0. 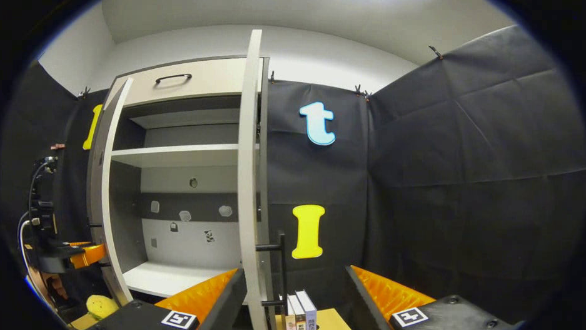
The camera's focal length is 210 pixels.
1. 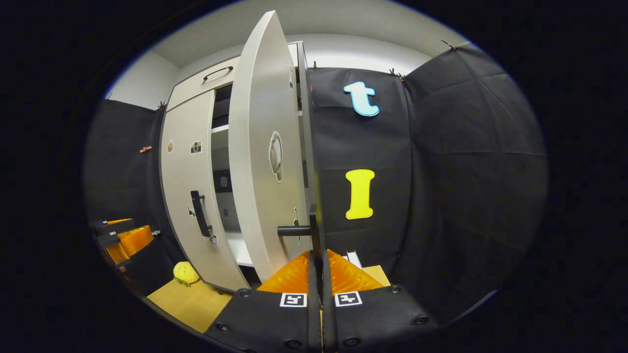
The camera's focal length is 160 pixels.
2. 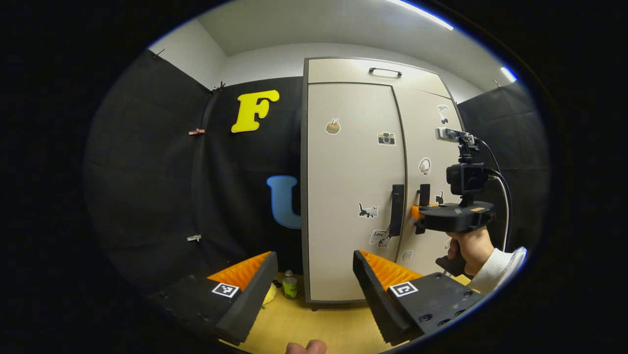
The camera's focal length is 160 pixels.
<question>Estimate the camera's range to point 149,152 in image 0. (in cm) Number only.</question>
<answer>19.7</answer>
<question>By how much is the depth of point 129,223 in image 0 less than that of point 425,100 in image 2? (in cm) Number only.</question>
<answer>11.3</answer>
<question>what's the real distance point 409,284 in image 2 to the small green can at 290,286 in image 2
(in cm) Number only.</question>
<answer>64.2</answer>
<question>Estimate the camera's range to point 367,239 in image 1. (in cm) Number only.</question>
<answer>42.3</answer>
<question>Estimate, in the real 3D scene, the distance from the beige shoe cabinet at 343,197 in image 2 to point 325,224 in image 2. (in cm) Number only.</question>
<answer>9.2</answer>
